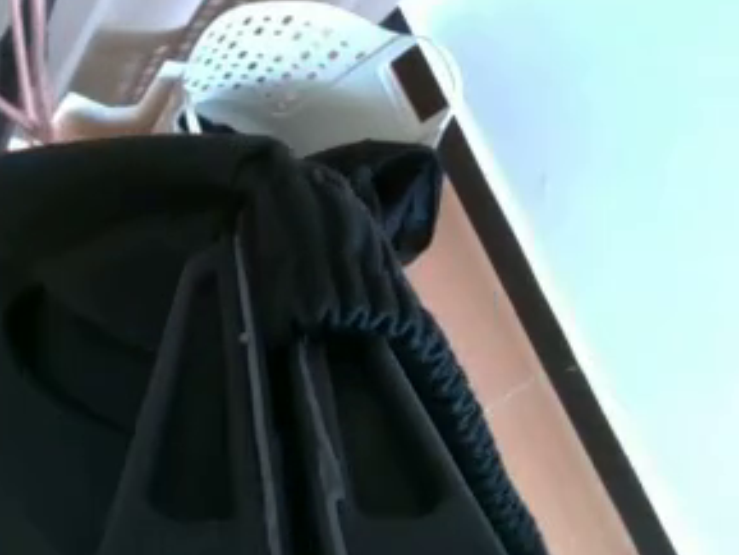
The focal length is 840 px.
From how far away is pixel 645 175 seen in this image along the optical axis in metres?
1.469

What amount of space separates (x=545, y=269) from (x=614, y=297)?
142 mm

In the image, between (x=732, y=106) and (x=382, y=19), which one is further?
(x=382, y=19)

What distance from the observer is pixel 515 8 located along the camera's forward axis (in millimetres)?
1520

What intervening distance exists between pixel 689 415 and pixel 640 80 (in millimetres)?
589

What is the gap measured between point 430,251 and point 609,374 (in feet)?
1.312

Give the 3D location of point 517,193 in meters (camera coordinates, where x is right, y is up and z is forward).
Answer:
(0.265, 0.158, 1.671)

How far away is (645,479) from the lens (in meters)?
1.712

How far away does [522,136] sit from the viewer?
1613 mm

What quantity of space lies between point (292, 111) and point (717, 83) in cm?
65.5

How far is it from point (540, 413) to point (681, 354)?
294 mm

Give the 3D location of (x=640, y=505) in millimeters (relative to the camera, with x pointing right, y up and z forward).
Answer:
(505, -440, 1724)

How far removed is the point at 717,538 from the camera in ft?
5.393

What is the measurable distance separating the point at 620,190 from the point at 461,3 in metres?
0.439

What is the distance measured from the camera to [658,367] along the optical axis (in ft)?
5.235

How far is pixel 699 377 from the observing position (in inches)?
60.79

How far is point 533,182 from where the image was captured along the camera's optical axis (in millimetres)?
1637

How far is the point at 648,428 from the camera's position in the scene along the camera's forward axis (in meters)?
1.659

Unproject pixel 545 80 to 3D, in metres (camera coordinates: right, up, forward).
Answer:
(0.289, 0.337, 1.534)
